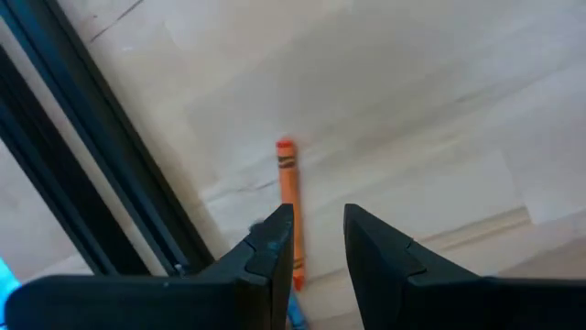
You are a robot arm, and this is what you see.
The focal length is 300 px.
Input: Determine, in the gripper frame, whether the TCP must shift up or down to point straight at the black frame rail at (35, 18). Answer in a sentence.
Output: Go up.
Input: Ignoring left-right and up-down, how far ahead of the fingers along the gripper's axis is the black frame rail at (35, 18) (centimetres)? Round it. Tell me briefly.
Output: 8 cm forward.
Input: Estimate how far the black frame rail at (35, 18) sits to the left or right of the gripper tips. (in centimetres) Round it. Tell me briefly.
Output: 15 cm to the left or so.
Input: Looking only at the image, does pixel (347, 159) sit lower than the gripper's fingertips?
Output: No.
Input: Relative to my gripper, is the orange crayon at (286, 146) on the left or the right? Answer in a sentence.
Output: I'd say left.
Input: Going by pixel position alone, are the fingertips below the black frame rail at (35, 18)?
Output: Yes.
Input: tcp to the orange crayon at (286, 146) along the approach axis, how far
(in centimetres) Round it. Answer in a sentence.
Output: The orange crayon at (286, 146) is 6 cm ahead.
